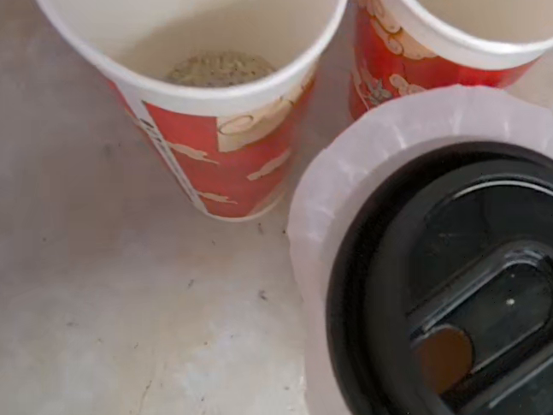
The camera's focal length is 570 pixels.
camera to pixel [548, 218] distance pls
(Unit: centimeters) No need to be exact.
14 cm
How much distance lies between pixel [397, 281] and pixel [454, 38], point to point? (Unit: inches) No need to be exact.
3 in
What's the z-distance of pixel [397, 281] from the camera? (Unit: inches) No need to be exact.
5 in
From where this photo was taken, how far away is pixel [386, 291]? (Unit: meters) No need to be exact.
0.13 m
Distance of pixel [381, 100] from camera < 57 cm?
Yes
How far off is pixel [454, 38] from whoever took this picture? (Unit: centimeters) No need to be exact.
17 cm
